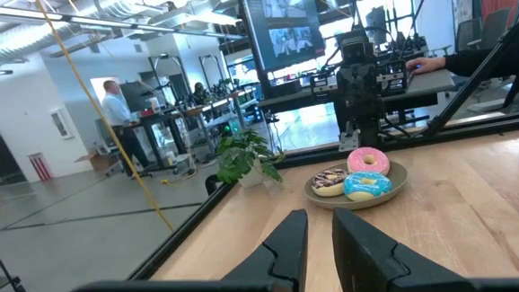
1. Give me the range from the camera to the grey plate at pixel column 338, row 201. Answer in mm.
525
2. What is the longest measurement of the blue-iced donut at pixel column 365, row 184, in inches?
3.2
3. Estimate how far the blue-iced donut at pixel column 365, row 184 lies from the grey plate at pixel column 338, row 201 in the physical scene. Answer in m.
0.059
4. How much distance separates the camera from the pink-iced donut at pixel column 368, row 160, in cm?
57.7
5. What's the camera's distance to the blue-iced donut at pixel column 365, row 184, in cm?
50.4
